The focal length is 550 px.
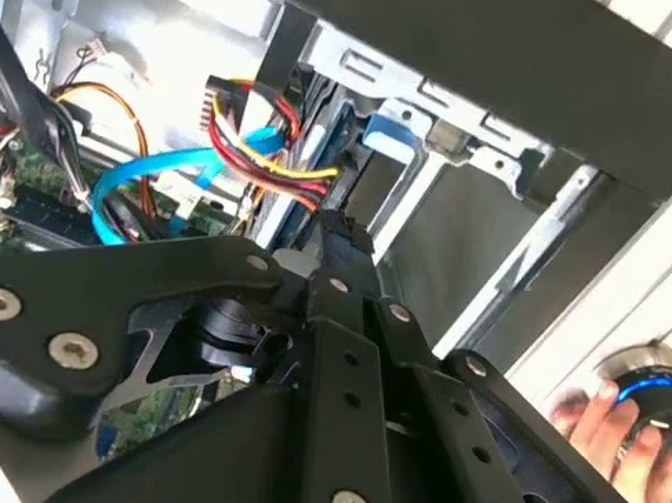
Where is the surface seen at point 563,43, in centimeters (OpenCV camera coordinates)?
(6.1, -5.6, 15.3)

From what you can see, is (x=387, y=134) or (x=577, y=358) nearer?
(x=387, y=134)

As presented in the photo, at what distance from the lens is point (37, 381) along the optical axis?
6.2 cm

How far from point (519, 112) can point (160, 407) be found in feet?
1.216

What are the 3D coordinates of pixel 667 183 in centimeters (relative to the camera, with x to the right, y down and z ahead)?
(10.0, -2.0, 17.3)

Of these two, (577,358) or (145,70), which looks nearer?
(145,70)

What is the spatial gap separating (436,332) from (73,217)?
231 mm

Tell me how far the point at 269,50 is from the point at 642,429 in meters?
0.387

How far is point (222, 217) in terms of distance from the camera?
35.4 cm

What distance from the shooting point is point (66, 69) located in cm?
30.4

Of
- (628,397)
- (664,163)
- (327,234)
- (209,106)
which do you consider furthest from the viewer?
(628,397)

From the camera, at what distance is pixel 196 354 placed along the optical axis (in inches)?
4.11

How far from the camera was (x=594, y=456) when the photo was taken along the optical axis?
1.346 ft

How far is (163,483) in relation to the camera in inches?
2.39

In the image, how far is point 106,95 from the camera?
315 millimetres

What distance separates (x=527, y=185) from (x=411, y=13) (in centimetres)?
6.7

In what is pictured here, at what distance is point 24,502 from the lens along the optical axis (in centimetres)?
5.6

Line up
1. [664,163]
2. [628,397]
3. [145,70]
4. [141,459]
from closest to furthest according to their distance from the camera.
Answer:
[141,459] < [664,163] < [145,70] < [628,397]

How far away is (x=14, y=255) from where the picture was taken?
7.7cm

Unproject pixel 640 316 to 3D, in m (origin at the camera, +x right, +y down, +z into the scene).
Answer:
(0.226, 0.049, 0.419)

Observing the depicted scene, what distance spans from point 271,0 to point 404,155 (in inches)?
2.41

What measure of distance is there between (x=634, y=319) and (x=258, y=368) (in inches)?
15.51

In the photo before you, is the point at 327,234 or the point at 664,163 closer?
the point at 327,234
